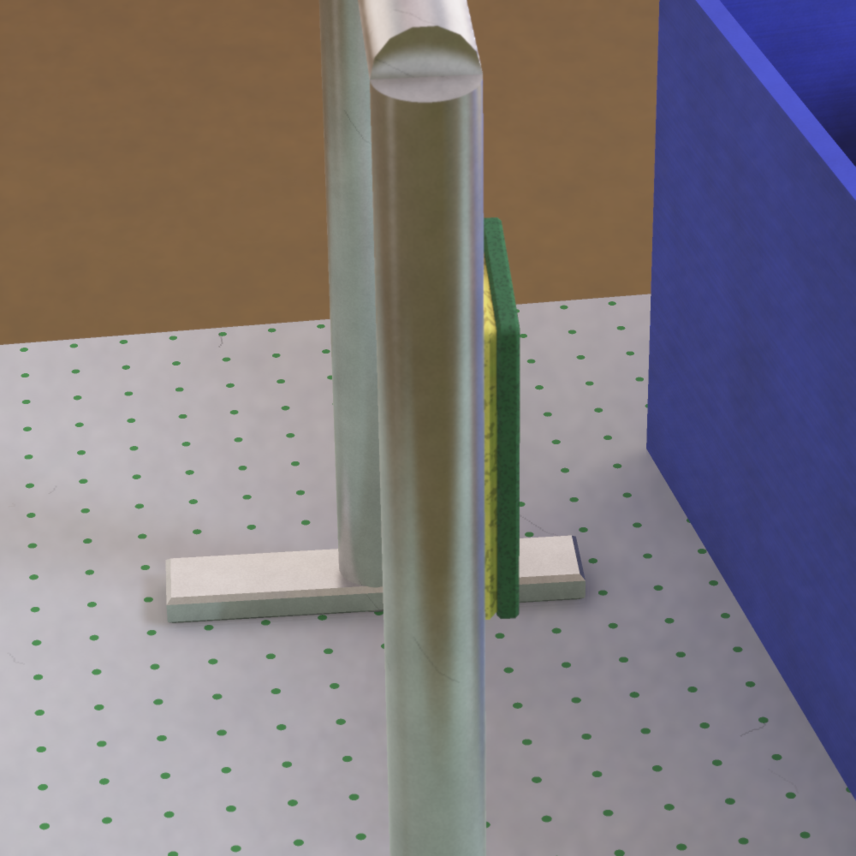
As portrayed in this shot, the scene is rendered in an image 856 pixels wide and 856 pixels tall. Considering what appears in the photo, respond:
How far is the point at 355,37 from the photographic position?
1.058m

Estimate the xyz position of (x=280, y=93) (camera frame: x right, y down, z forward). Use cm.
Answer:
(-16.0, -36.2, 335.6)

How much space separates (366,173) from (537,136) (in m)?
2.191

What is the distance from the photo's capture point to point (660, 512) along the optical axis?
1.243 metres

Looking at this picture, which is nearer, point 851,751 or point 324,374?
point 851,751

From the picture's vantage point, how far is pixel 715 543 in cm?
120.8

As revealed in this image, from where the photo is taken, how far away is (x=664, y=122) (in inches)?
46.88

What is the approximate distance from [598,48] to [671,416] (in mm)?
2241

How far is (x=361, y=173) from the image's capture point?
1.087m

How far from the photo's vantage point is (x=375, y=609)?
46.69 inches

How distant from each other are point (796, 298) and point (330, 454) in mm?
275

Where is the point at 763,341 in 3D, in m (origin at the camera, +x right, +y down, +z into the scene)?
(0.120, -0.031, 1.114)

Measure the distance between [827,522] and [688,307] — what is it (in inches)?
5.89

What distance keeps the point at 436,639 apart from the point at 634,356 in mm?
545

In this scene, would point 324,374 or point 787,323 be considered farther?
point 324,374

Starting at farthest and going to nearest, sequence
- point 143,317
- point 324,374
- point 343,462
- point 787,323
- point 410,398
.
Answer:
1. point 143,317
2. point 324,374
3. point 343,462
4. point 787,323
5. point 410,398

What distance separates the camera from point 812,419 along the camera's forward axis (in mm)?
1074

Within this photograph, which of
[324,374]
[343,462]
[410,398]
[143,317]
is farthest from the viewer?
[143,317]

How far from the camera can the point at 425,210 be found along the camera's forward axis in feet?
2.446

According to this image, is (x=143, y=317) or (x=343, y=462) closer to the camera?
(x=343, y=462)

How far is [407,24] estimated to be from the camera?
0.737m

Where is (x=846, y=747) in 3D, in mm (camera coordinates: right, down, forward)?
(147, 112, 1091)
